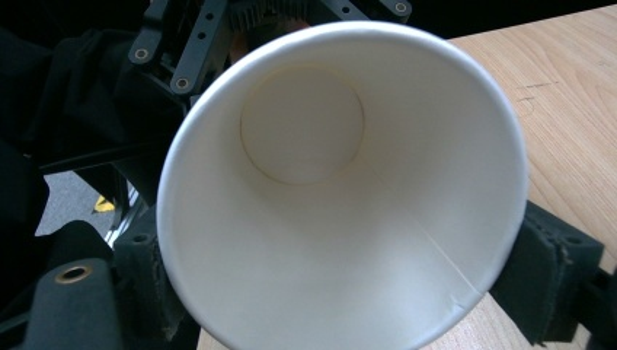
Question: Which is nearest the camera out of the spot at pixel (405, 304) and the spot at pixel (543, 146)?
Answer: The spot at pixel (405, 304)

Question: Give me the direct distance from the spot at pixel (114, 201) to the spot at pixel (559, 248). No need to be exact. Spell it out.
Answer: One thousand three hundred sixty-four millimetres

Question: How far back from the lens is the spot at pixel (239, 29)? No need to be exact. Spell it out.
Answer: One hundred fifty-two millimetres

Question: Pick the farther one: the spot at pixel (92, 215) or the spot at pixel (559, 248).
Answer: The spot at pixel (92, 215)

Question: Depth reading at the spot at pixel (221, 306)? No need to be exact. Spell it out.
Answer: Seventy-three millimetres

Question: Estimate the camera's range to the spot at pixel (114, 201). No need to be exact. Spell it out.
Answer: One thousand one hundred eighty millimetres

